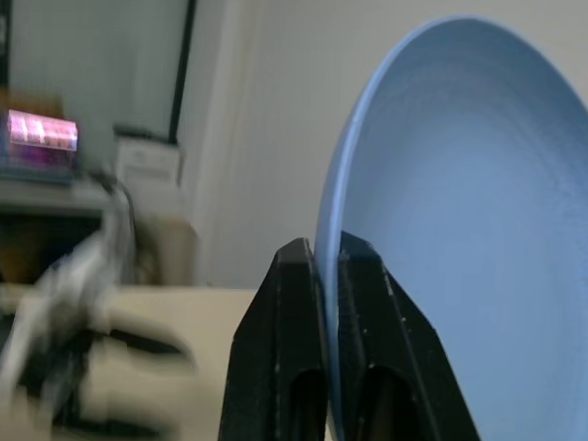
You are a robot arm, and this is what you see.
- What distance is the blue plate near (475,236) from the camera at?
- About 14.6 centimetres
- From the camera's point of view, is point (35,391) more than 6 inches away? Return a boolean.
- True
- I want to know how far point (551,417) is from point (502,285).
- About 5.3 centimetres
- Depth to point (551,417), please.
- About 14.9 centimetres
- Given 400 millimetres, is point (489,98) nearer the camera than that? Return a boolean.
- True
